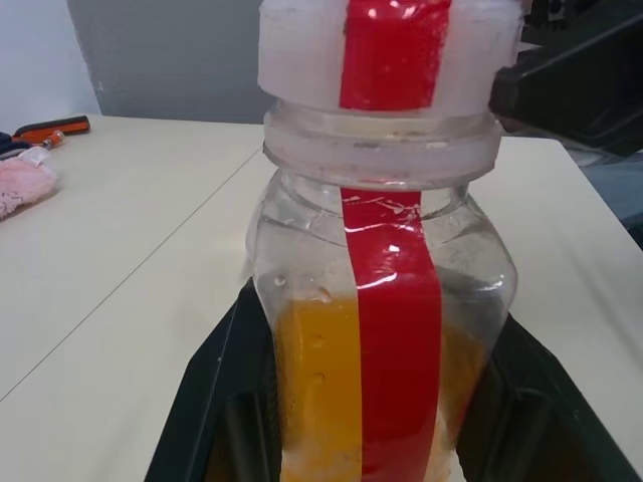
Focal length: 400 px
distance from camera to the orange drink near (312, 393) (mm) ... 62
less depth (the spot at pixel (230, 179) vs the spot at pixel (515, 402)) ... spot at pixel (515, 402)
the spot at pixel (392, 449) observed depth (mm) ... 65
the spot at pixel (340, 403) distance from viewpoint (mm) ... 62
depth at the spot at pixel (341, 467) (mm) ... 67
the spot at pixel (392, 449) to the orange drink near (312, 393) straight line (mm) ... 17
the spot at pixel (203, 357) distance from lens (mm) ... 64
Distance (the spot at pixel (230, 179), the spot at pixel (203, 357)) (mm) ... 410
